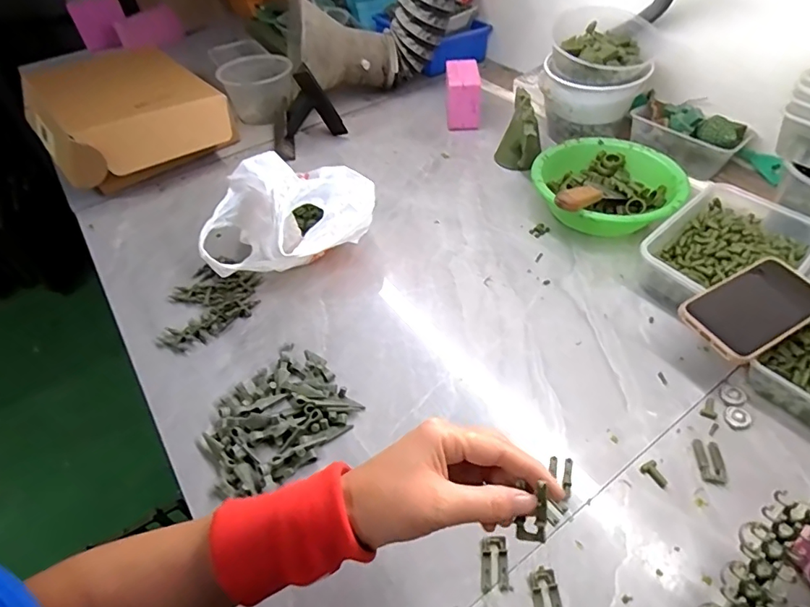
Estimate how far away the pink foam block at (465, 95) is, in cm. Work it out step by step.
Edges: (463, 60), (464, 130)
True size ≈ 13.2 cm
Size in the image = √((464 − 463)² + (130 − 60)²) = 70 px
Focal length ≈ 480 px
Depth = focal length × true size ÷ size in the image = 480 × 13.2 ÷ 70 = 90.5 cm
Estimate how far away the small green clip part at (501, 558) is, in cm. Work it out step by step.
Edges: (495, 535), (501, 592)
True size ≈ 4.7 cm
Size in the image = √((501 − 495)² + (592 − 535)²) = 57 px
Depth = focal length × true size ÷ size in the image = 480 × 4.7 ÷ 57 = 39.6 cm
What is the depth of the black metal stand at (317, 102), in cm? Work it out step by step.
Edges: (301, 65), (337, 136)
True size ≈ 14.1 cm
Size in the image = √((337 − 301)² + (136 − 65)²) = 80 px
Depth = focal length × true size ÷ size in the image = 480 × 14.1 ÷ 80 = 84.6 cm
